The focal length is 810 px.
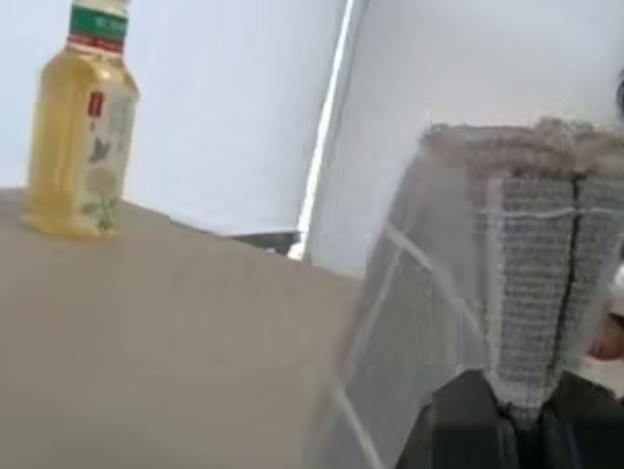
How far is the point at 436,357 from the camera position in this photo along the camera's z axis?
12.7 cm

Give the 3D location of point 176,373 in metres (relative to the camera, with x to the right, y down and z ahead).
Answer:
(-0.068, 0.072, 0.419)

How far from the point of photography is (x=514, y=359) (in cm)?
7.9

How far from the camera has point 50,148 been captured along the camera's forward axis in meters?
0.634

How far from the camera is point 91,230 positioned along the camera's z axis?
649 millimetres

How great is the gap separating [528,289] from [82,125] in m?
0.580

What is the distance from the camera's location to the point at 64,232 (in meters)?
0.643

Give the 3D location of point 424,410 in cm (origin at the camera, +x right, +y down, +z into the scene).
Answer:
(1.1, 1.7, 7.8)

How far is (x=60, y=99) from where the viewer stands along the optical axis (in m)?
0.621

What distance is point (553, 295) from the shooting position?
0.078 metres

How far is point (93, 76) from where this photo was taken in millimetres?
619

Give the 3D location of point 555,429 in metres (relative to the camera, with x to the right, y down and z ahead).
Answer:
(0.023, 0.018, 0.073)

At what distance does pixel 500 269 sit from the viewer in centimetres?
7.9
